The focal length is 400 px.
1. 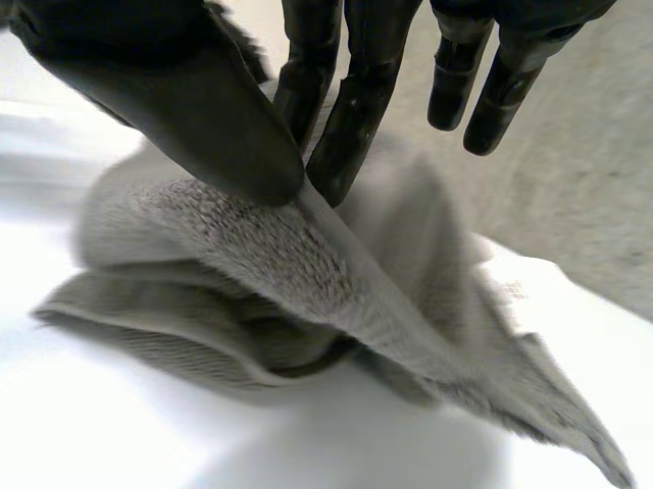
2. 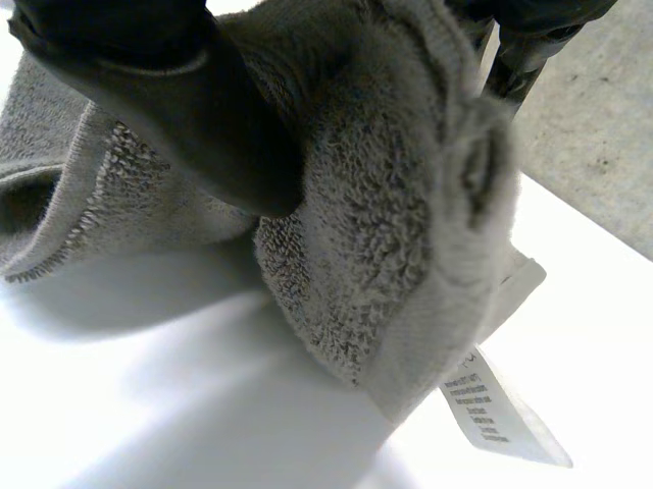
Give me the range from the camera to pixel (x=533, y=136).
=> 649 millimeters.
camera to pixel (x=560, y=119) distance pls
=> 619 millimeters.
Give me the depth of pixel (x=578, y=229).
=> 556 millimeters.
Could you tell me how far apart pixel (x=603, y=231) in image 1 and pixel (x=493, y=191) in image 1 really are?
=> 174 millimeters.
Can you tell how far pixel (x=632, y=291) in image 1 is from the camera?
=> 577 millimeters.
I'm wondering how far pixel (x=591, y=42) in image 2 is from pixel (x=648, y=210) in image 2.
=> 257 millimeters.
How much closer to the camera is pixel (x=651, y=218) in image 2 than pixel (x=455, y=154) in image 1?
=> 157 millimeters.
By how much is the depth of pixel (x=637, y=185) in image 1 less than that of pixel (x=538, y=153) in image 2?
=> 88 millimeters.
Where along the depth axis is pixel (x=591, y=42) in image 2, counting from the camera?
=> 576 millimeters.
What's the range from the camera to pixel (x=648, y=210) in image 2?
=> 571 millimeters.
